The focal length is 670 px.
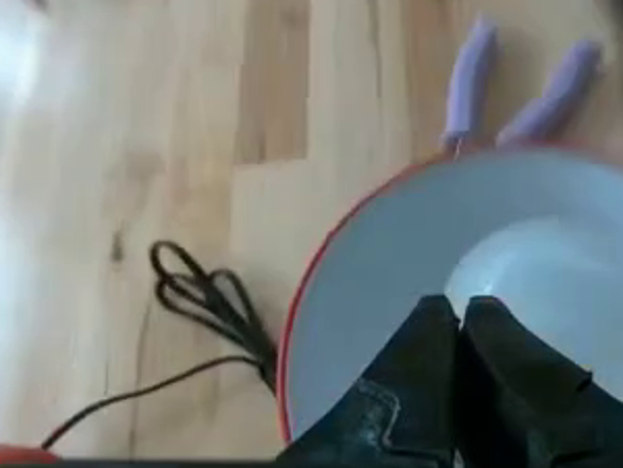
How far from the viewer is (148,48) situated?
1.519ft

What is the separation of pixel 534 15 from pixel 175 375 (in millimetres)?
275

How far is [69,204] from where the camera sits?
435mm

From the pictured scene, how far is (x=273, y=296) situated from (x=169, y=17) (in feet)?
0.737

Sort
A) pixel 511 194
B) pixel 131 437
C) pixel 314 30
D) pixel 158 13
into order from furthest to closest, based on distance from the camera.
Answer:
pixel 158 13
pixel 314 30
pixel 131 437
pixel 511 194

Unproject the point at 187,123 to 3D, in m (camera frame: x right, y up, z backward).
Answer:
(-0.074, 0.068, -0.424)

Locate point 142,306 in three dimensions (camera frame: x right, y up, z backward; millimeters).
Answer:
(-91, -40, -385)

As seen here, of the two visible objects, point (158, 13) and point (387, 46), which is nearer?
point (387, 46)

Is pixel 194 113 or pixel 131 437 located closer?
pixel 131 437

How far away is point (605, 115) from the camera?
0.323 meters

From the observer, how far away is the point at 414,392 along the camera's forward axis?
7.1cm

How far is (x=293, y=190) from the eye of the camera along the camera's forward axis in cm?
37.7

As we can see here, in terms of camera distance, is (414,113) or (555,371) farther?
(414,113)

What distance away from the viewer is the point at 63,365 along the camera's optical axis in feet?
1.281

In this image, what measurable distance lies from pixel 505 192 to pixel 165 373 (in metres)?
0.230

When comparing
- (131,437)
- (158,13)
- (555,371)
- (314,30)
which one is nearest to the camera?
(555,371)

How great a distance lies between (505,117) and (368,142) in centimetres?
7.6

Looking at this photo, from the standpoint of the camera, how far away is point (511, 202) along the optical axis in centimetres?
19.6

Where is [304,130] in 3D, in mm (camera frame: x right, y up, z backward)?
(-3, 60, -390)

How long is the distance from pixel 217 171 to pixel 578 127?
20.4cm

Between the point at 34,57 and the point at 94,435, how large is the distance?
0.281 m

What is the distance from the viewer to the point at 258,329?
349mm

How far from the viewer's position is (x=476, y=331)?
0.087 metres
